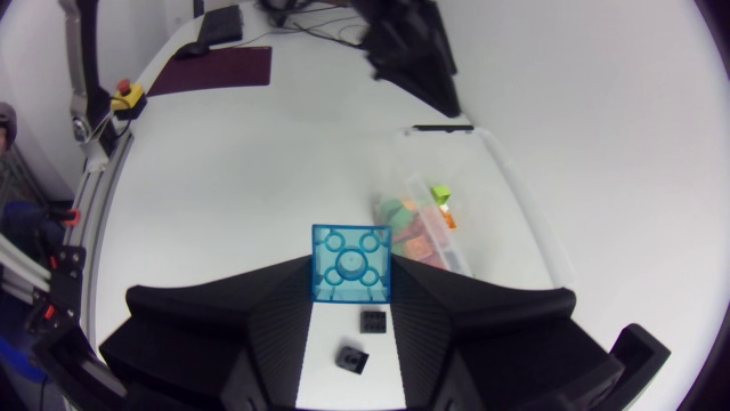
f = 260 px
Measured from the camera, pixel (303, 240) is 38.3 cm away.
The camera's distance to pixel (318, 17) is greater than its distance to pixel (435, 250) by 71.3 cm.
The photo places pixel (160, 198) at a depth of 35.5 cm.
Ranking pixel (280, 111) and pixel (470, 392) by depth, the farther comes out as pixel (280, 111).
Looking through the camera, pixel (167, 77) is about 53.9 cm away.
